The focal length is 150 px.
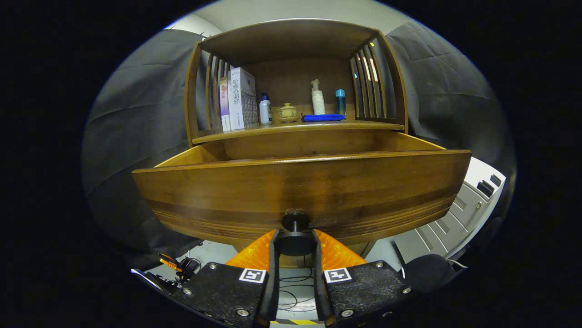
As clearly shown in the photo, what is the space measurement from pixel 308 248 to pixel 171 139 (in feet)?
3.27

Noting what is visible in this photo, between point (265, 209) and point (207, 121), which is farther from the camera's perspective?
point (207, 121)

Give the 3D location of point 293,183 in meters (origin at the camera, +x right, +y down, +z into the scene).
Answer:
(-0.002, 0.014, 0.139)

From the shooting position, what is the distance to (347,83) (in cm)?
52.9

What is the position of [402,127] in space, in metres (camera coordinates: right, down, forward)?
(0.260, -0.119, 0.280)

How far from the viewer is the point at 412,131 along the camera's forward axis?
836 millimetres

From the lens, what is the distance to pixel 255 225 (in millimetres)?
160

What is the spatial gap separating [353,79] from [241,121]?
516mm

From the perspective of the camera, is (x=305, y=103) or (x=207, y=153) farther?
(x=305, y=103)

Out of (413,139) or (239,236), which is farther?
(413,139)

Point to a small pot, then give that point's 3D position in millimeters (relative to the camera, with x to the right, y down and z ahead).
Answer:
[288,112], at (-25, -229, 487)

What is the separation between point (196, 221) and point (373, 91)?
0.59 metres

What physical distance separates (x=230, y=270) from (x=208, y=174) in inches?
4.41

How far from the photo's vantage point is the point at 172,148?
0.68 meters

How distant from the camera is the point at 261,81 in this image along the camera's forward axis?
0.54m

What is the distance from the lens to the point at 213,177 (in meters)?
0.14

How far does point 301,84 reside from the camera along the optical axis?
1.790ft

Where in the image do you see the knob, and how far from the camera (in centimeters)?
[294, 242], 11.3 centimeters

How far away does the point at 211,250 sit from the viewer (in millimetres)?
622
